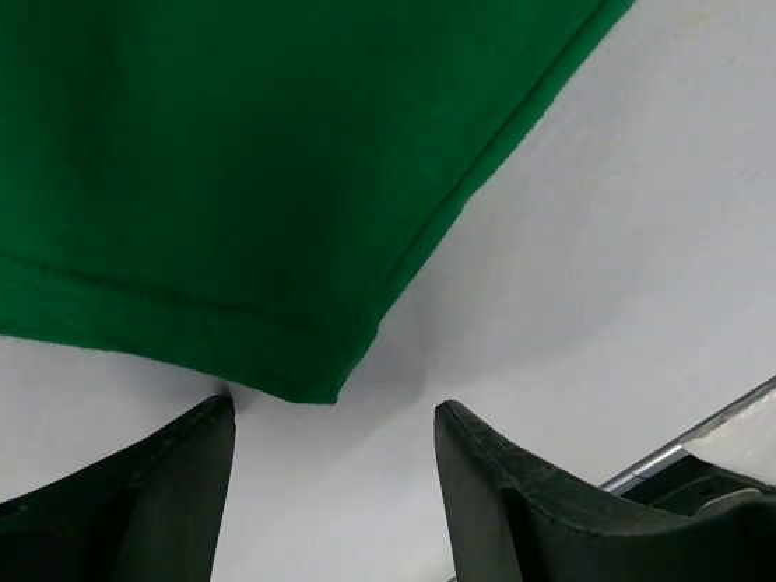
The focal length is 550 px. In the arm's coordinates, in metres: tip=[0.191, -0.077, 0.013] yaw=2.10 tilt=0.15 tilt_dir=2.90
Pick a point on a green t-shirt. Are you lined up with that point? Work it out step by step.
Green t-shirt: pixel (204, 185)
Where the gripper would land: (333, 391)
Gap right in the picture ≈ -0.021 m
Gap up in the picture ≈ 0.067 m
Picture right, in the arm's axes = (cos(yaw), sin(yaw)) = (cos(2.10), sin(2.10)) = (-0.505, 0.863)
Picture up, in the arm's axes = (-sin(yaw), cos(yaw)) = (-0.863, -0.505)
Move = gap right × picture right + gap up × picture up = -0.021 × (-0.505, 0.863) + 0.067 × (-0.863, -0.505) = (-0.047, -0.052) m
Goal = tip + move = (0.191, -0.077) + (-0.047, -0.052) = (0.144, -0.129) m
Length of the move = √((-0.047)² + (-0.052)²) = 0.070 m
Lined up (within 0.02 m)? 0.070 ≥ 0.02, so no
